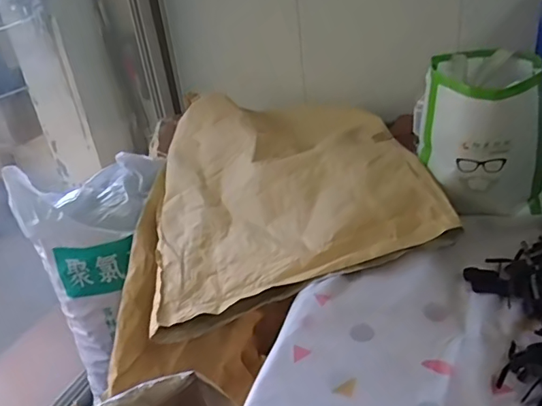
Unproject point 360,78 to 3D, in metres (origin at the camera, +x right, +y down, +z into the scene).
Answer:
(0.229, -0.317, 1.271)

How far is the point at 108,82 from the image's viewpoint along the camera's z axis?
1.502 m

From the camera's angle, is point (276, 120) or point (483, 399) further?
point (276, 120)

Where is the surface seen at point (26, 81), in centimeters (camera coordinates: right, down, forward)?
(-72.5, -36.1, 147.7)

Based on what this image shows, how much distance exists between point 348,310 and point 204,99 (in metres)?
0.719

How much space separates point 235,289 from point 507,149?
460 mm

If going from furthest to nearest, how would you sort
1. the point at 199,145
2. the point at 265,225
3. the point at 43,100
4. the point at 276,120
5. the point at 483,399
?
the point at 43,100 > the point at 276,120 > the point at 199,145 > the point at 265,225 > the point at 483,399

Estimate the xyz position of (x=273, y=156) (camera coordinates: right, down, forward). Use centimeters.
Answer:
(0.5, -9.2, 98.5)

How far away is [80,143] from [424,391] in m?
1.279

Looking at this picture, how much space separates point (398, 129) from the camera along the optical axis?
121.3cm

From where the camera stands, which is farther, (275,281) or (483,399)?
(275,281)

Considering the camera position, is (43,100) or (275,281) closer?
(275,281)

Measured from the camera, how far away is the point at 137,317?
3.008ft

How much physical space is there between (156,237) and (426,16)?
91.2 cm

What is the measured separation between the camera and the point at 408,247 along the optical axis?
76.0 centimetres

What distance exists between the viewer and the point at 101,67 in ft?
4.822

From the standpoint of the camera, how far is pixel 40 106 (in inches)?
59.59

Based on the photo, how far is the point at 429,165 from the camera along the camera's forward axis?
0.834 m

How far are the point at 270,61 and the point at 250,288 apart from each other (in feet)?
2.661

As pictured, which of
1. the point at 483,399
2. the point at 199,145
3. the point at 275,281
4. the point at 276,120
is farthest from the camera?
the point at 276,120

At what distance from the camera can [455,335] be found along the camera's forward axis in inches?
24.38

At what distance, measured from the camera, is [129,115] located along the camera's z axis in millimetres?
1582

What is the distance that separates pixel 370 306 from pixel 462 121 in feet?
0.978
